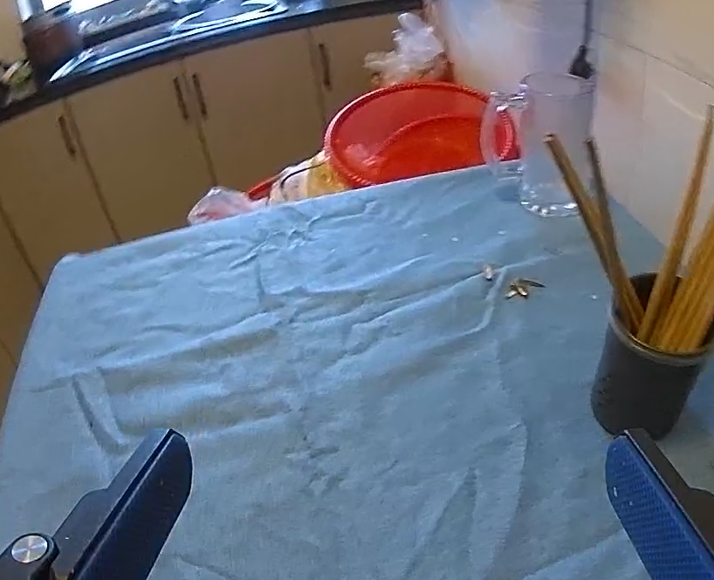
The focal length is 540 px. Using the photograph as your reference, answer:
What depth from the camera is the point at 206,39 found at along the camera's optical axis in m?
1.329

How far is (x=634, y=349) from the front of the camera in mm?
298

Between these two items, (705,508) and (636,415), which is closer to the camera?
(705,508)

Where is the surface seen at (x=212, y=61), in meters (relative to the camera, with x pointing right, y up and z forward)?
(-0.413, 0.635, 1.368)

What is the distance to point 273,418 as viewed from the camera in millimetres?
413

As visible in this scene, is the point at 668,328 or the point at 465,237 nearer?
the point at 668,328

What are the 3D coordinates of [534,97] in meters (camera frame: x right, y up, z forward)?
(0.181, 0.200, 0.507)

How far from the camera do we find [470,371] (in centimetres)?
42.5

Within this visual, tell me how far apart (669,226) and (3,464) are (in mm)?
833

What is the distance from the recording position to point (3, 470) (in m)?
0.387

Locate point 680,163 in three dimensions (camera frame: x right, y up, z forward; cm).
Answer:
(41.6, 16.5, 59.0)

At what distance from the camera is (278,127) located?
153.4cm

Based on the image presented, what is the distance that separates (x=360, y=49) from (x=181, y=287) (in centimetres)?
112.8

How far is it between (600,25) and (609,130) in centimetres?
16.4

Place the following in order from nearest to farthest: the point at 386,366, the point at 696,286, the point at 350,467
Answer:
the point at 696,286 < the point at 350,467 < the point at 386,366

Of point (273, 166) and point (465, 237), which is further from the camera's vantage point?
point (273, 166)

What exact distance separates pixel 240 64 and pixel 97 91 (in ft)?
1.398

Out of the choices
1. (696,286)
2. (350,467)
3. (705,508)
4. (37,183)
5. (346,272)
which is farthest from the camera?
(37,183)

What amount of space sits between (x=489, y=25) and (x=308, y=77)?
603mm

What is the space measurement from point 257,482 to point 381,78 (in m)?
1.179

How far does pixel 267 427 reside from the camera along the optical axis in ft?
1.336

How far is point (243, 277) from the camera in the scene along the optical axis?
0.557m

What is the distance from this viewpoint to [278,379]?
443 millimetres
